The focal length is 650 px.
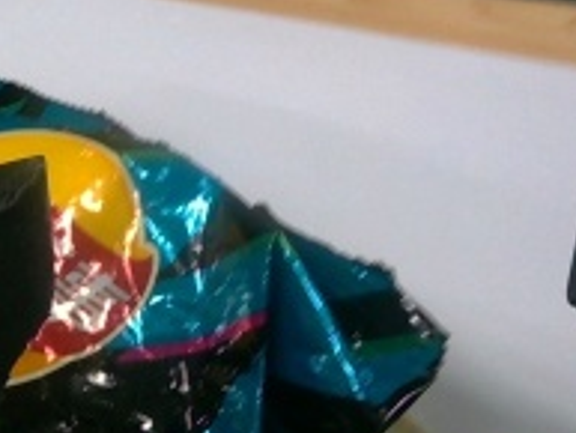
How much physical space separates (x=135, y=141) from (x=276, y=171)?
0.127 m

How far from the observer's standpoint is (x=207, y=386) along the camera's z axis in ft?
0.353

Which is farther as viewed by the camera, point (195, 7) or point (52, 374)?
point (195, 7)

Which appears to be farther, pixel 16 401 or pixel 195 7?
pixel 195 7

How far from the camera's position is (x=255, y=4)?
381 mm

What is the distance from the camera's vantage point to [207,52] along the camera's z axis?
0.320 m

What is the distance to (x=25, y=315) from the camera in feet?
0.274

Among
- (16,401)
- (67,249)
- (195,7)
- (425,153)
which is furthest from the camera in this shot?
(195,7)

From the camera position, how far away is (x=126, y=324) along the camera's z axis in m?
0.114

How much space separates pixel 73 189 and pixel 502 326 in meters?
0.142

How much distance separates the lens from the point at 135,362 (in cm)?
11.0

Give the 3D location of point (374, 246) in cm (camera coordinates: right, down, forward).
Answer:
(3.0, 1.0, 23.3)

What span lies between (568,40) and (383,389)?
0.966ft

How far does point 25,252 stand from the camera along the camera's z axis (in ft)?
0.271

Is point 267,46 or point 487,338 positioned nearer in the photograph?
point 487,338

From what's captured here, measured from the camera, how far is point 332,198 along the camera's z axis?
0.817 feet

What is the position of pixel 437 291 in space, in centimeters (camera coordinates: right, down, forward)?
(4.9, 2.4, 21.9)

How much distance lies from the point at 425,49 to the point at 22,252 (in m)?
0.261

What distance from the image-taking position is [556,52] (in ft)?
1.086

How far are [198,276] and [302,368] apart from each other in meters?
0.025

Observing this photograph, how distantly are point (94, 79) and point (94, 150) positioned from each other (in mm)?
197

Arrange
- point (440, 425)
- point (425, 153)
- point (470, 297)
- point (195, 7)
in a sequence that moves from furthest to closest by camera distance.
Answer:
point (195, 7) > point (425, 153) > point (470, 297) > point (440, 425)

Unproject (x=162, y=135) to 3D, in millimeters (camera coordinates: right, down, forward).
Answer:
(-55, -36, 281)
